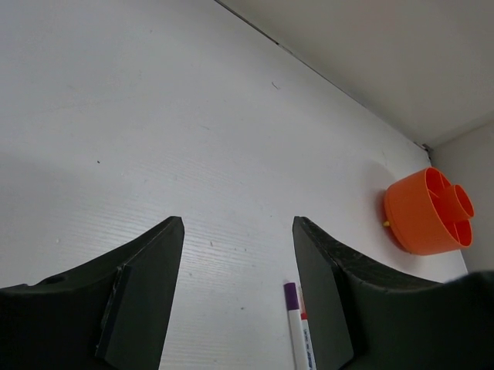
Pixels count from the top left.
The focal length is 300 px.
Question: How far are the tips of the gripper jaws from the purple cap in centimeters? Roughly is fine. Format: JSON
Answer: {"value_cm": 23}

